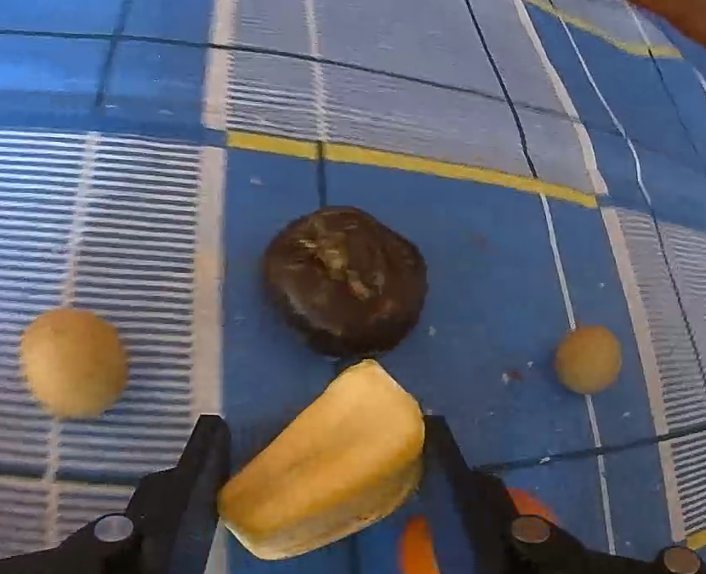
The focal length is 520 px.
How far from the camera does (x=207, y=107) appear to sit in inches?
6.72

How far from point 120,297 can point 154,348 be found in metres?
0.018

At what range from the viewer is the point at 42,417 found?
114 mm

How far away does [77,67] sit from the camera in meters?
0.158

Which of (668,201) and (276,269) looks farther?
(668,201)

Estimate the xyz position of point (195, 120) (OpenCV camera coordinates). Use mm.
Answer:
(-53, -57, 167)

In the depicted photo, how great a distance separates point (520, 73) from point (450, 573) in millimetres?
239

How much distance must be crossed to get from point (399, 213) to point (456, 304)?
3.7 cm

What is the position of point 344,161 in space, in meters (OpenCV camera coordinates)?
(-0.003, -0.044, 0.181)

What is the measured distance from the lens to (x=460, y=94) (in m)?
0.219

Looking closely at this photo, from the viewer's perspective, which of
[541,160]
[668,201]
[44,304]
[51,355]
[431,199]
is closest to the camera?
[51,355]

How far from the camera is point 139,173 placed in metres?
0.152

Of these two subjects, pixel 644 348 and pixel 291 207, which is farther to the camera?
pixel 644 348

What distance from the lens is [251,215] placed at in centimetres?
16.0

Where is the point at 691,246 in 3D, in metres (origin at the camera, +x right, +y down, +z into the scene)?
(0.183, -0.022, 0.240)

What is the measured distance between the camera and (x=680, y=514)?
168 millimetres

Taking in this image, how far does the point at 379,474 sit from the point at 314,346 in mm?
49

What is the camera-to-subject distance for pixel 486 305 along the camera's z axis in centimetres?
17.7

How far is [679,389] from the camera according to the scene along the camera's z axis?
0.636 ft

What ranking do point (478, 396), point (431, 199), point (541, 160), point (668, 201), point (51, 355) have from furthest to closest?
1. point (668, 201)
2. point (541, 160)
3. point (431, 199)
4. point (478, 396)
5. point (51, 355)

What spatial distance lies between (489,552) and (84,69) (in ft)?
0.623

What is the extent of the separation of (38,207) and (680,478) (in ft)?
0.836
